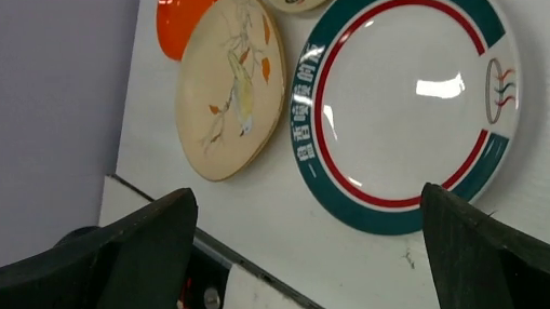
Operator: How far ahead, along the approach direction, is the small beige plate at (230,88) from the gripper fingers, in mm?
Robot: 273 mm or so.
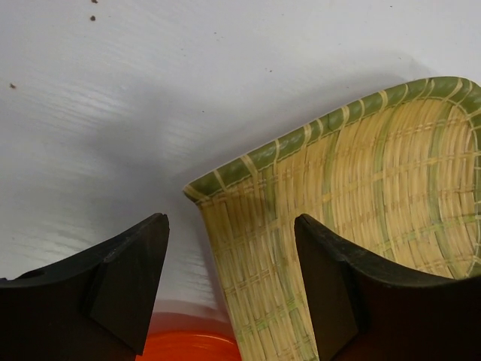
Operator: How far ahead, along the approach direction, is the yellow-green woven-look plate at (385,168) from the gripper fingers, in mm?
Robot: 48 mm or so.
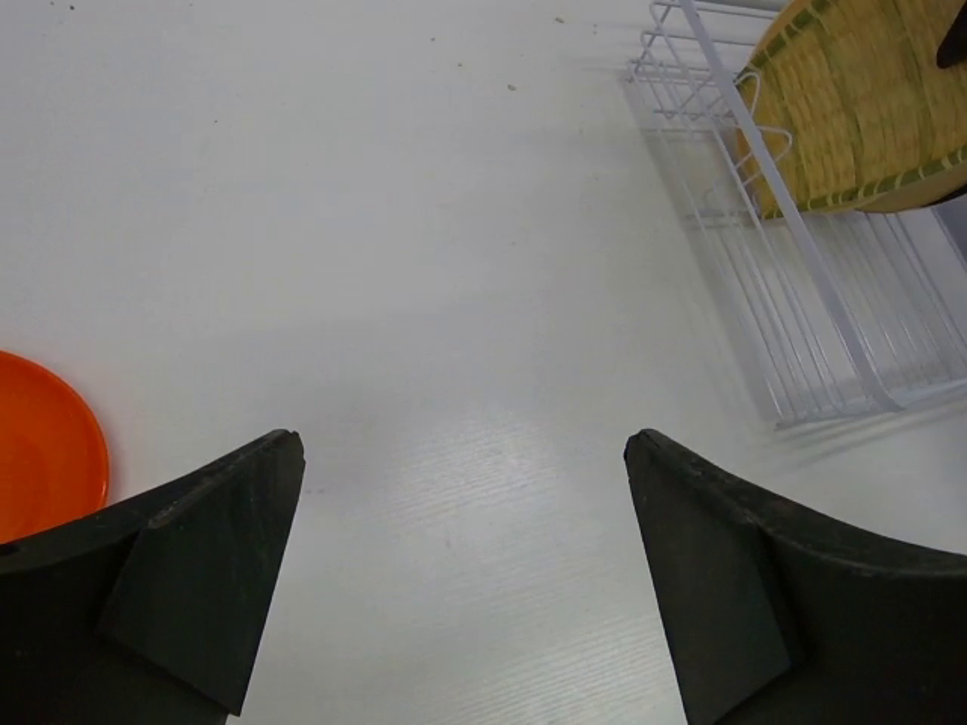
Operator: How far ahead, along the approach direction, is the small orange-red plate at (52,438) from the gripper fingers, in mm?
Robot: 81 mm or so.
